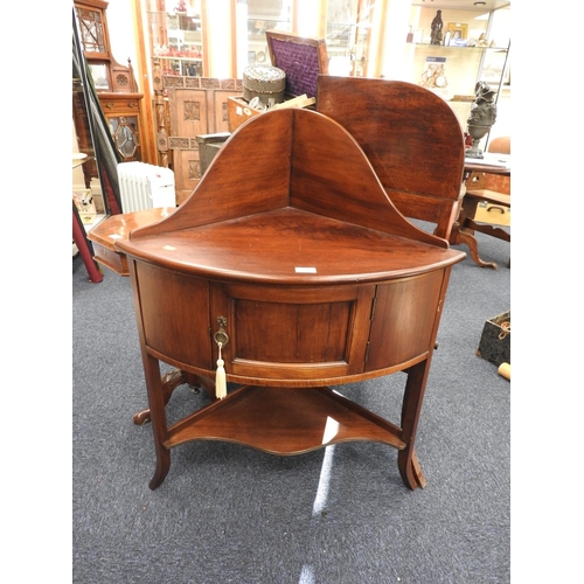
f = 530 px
> In the real world, how long is the cream tassel near (220, 377) (m)? Digits only.
0.1
> For the cream tassel near (220, 377), is its width over 0.048 meters?
no
> What's the z-distance of the lower shelf near (285, 421) from the camera (m)? Digits only.
1.4
> Looking at this photo, is the wooden box near (495, 340) or the cream tassel near (220, 377) farther from where the picture was taken?
wooden box
> how long is the thing, the lower shelf near (285, 421)
Use m. Digits only.
0.6
